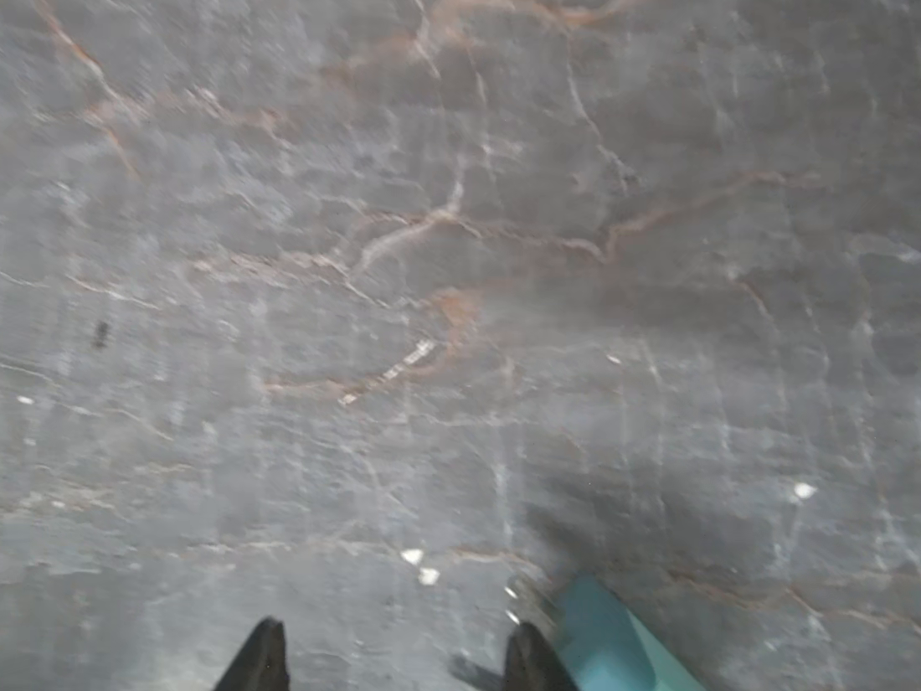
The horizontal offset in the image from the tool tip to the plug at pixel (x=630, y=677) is 5.2 cm to the right.
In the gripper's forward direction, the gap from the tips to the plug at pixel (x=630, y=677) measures 1.5 cm.
